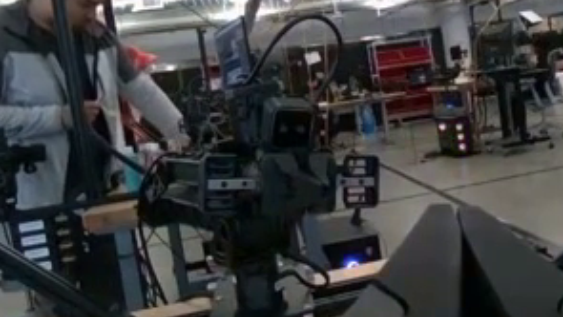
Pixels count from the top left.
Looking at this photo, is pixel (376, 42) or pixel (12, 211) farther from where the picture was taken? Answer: I'd go with pixel (376, 42).
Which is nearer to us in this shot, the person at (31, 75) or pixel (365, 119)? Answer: The person at (31, 75), it seems.
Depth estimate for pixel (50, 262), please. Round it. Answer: 2.1 m.
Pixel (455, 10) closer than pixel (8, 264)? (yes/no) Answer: no
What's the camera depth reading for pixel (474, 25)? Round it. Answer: Pixel (474, 25) sits about 5.9 m away.
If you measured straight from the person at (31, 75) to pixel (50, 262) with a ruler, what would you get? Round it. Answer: roughly 0.6 m
